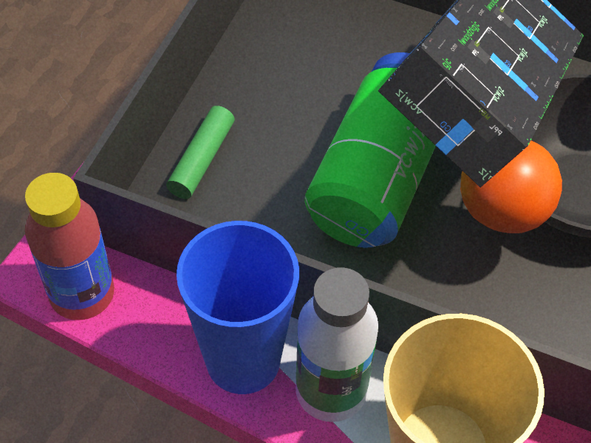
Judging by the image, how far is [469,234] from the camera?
758 mm

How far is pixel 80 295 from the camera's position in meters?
0.694

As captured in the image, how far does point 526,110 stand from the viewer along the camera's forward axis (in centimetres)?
62.8

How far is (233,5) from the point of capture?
0.855 metres

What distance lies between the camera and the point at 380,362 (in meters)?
0.707

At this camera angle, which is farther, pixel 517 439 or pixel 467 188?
pixel 467 188

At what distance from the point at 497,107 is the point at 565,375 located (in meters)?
0.164

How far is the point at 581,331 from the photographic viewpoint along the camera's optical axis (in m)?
0.719

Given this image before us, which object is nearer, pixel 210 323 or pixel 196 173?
pixel 210 323

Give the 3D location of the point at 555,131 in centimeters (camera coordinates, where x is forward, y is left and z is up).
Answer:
(79.4, -18.9, 6.5)

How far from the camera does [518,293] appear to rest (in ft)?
2.406

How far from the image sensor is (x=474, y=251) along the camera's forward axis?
2.463 ft

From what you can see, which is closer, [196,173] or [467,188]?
[467,188]

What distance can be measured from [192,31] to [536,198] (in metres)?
0.281

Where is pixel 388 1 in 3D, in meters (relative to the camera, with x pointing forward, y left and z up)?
(0.876, -0.074, 0.176)

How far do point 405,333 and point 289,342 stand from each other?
0.124m

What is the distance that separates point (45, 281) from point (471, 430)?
0.928 feet

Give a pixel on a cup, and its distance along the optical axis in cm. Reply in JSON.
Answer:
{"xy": [239, 291], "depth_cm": 68.1}
